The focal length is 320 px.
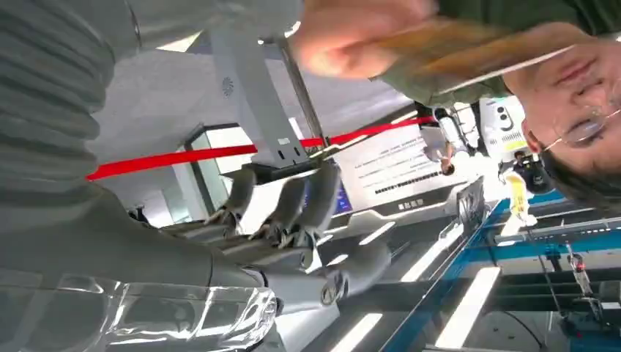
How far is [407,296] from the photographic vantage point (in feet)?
12.280

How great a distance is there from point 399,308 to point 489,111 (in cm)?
267.4

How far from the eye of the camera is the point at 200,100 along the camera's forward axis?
2964 mm

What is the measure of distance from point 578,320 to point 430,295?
1664 millimetres

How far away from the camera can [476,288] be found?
3.172 metres

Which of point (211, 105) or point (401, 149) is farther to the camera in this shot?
point (401, 149)

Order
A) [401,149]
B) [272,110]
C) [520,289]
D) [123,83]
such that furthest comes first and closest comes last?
[401,149] > [520,289] > [123,83] > [272,110]

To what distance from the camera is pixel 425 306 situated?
3152mm

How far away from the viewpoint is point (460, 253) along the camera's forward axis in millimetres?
4042

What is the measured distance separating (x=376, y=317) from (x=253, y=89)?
2.870m

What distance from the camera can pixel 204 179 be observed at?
3.954 m

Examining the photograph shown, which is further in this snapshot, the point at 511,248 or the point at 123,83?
the point at 511,248

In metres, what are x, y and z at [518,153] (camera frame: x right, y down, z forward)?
(1.169, -0.142, 1.770)

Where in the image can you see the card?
(469, 55)

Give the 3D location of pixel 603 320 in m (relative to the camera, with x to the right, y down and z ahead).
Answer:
(1.451, 0.701, 1.556)

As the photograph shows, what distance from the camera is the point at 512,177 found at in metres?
1.769

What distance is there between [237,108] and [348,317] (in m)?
3.276

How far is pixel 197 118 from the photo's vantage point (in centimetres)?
334.9
